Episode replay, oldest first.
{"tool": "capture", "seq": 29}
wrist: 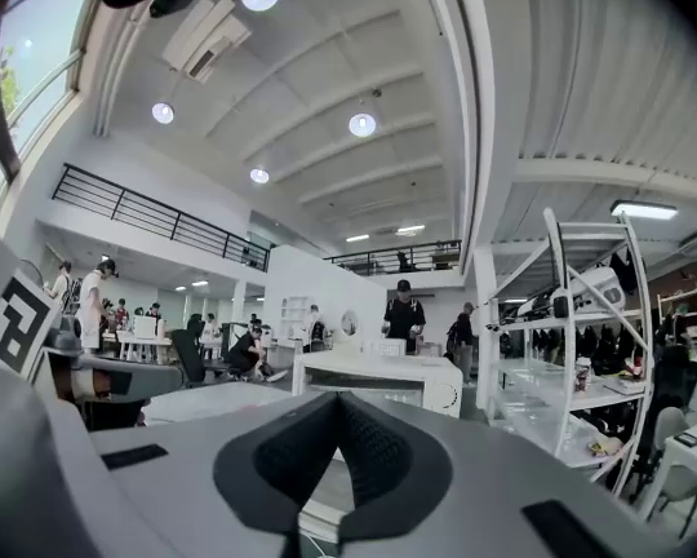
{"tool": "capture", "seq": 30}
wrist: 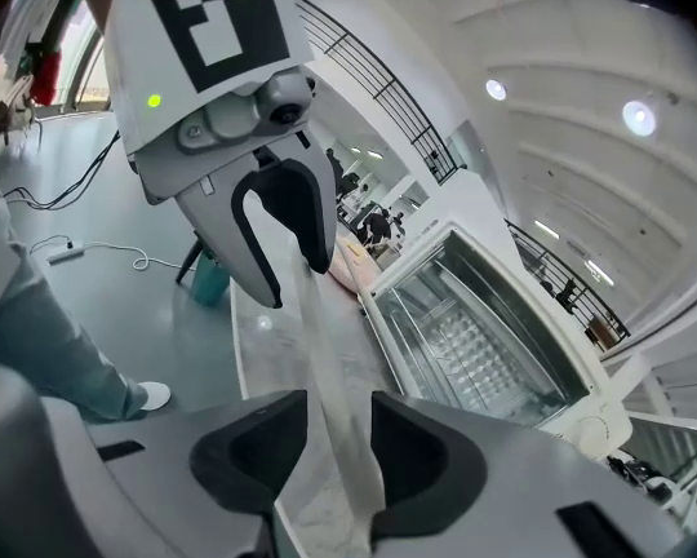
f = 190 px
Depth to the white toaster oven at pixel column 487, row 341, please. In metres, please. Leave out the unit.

0.40

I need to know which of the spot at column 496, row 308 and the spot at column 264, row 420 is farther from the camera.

spot at column 496, row 308

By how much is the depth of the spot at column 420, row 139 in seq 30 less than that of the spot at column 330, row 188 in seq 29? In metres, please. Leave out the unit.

1.91

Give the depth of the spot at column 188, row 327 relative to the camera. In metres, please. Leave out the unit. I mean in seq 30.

0.75

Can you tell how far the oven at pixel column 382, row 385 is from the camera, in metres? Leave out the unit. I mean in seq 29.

0.44

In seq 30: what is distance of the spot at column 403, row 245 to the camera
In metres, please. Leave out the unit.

4.84

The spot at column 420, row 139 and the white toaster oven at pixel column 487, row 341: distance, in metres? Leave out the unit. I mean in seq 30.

5.81

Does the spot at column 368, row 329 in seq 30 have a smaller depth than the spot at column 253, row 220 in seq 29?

Yes.

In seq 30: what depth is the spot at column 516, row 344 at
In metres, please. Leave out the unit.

0.21

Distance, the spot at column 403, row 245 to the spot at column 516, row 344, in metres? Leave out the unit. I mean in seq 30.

4.86

